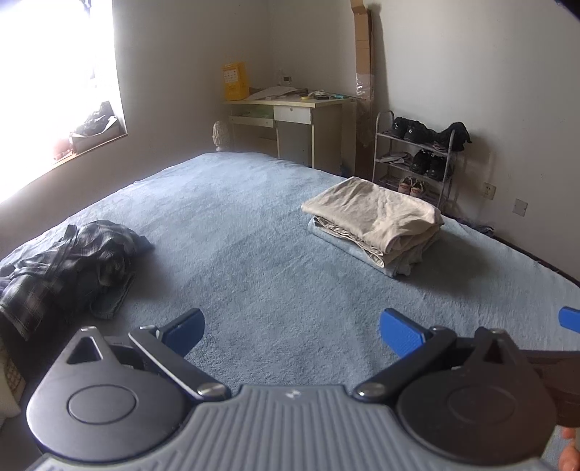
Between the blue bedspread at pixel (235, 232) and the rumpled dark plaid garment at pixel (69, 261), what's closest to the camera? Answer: the rumpled dark plaid garment
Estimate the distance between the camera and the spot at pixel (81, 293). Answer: roughly 0.434 meters
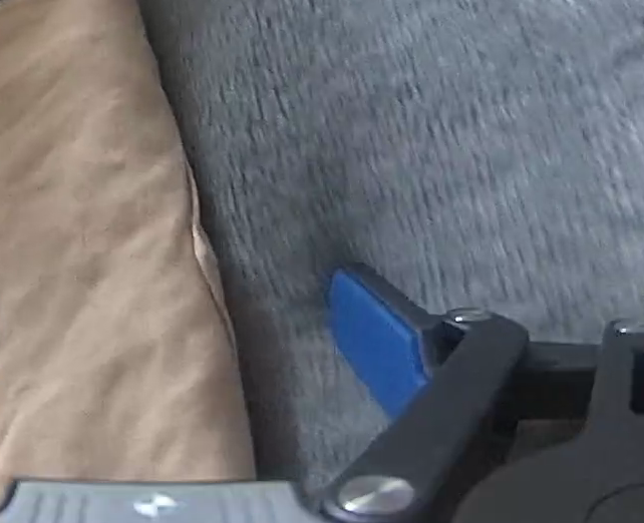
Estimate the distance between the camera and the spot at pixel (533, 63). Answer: roughly 0.143 meters
